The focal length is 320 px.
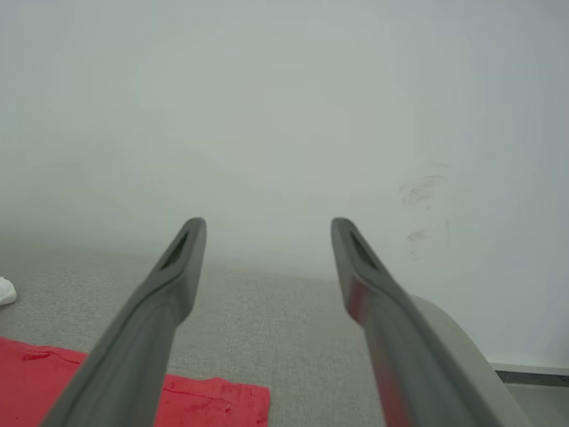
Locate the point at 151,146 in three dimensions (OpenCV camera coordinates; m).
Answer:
(-0.242, -0.123, 0.560)

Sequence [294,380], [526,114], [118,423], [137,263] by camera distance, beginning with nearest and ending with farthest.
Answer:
[118,423], [294,380], [137,263], [526,114]

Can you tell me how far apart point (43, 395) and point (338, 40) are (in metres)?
0.568

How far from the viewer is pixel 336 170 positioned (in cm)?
57.9

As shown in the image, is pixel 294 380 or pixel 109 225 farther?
pixel 109 225

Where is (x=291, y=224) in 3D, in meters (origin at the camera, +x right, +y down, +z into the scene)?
(0.013, 0.020, 0.619)

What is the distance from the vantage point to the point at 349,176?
58.3cm

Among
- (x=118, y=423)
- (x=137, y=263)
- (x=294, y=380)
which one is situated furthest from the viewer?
(x=137, y=263)

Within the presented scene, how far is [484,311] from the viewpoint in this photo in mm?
698

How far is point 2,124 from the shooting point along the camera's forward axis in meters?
0.545

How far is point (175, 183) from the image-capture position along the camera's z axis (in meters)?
0.586

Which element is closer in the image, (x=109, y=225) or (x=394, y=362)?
(x=394, y=362)

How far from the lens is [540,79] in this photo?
0.521m

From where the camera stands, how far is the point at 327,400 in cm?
29.1

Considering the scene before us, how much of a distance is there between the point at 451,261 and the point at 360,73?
405 millimetres

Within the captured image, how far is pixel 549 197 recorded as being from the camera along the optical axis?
0.598 meters

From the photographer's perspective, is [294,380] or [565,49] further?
[565,49]

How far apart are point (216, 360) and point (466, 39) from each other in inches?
22.68

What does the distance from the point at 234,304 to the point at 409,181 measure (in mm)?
387

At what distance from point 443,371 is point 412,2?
22.45 inches

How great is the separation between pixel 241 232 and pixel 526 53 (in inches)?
22.14

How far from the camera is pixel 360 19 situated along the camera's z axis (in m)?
0.490

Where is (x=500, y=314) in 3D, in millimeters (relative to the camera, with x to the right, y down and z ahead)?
(462, 218, 702)
